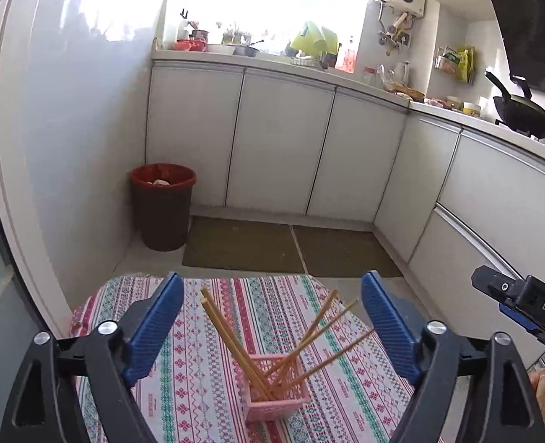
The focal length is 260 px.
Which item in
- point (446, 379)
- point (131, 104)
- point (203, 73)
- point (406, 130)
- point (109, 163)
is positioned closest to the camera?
point (446, 379)

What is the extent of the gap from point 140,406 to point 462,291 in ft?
3.151

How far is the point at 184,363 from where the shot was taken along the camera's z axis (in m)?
0.363

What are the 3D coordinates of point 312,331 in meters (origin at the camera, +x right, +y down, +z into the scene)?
(0.051, 0.144, 0.314)

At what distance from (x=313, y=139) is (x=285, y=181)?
0.765 feet

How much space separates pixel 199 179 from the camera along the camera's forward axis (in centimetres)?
113.4

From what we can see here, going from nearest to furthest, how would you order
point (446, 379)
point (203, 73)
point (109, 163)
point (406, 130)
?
point (446, 379), point (109, 163), point (203, 73), point (406, 130)

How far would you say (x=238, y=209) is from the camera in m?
1.240

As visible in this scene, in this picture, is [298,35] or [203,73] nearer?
[203,73]

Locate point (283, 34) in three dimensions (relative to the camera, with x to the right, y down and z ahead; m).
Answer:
(0.067, -1.189, 1.341)

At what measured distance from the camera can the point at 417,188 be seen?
100.8 cm

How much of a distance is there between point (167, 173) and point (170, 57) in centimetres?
49.4

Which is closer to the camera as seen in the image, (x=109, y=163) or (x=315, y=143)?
(x=109, y=163)

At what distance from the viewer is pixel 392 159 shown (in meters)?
1.180

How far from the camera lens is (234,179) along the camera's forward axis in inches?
45.43

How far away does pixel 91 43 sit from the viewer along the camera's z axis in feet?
1.292

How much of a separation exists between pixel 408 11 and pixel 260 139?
1.400m

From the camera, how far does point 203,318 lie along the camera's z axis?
45.1cm

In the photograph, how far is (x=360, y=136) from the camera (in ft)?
3.635

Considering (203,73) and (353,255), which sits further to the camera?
(353,255)

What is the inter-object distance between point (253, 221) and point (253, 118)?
50.7 cm

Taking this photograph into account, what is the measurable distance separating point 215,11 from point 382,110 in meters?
1.186

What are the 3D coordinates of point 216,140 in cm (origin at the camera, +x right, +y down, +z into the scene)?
(-23.7, -34.4, 104.8)
